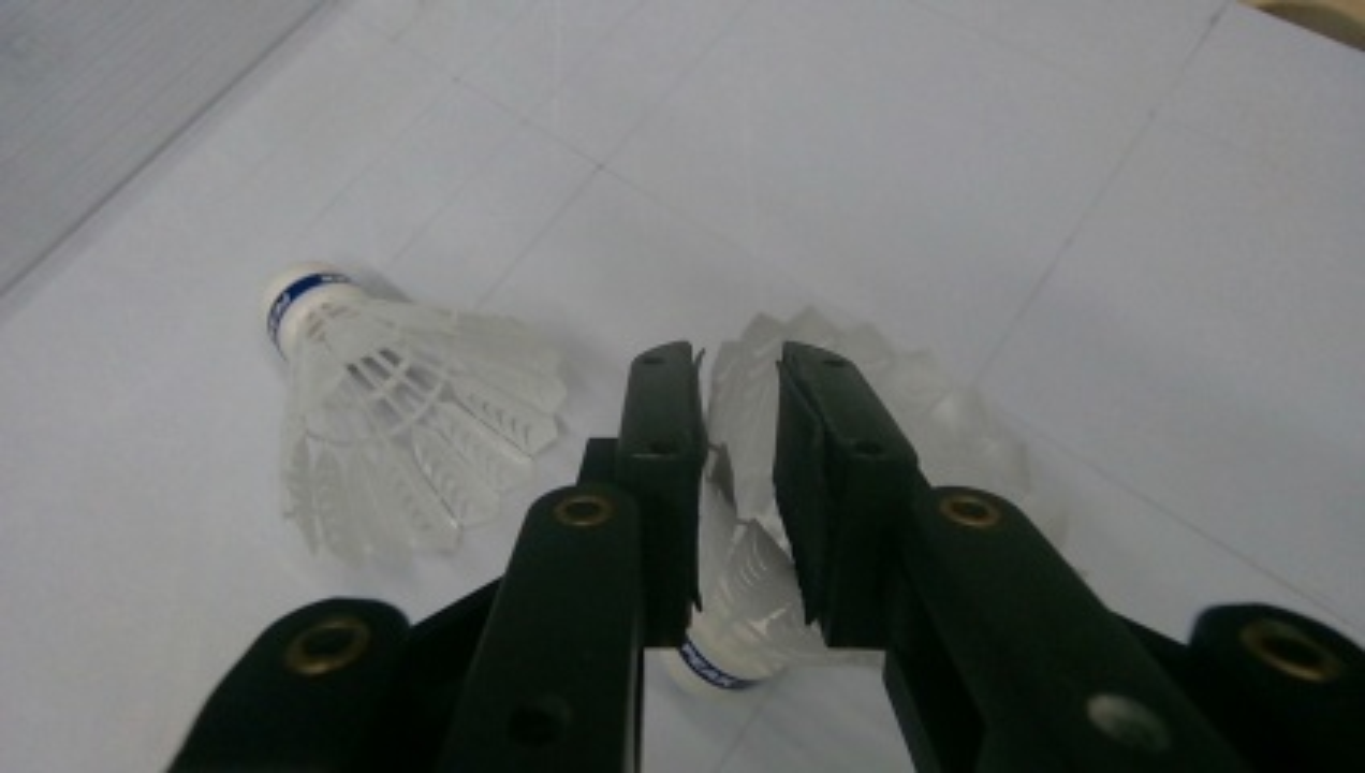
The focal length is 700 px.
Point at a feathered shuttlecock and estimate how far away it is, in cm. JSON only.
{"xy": [423, 384], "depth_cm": 18.5}
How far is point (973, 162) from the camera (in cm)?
19.5
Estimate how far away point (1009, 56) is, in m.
0.21
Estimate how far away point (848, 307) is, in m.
0.18
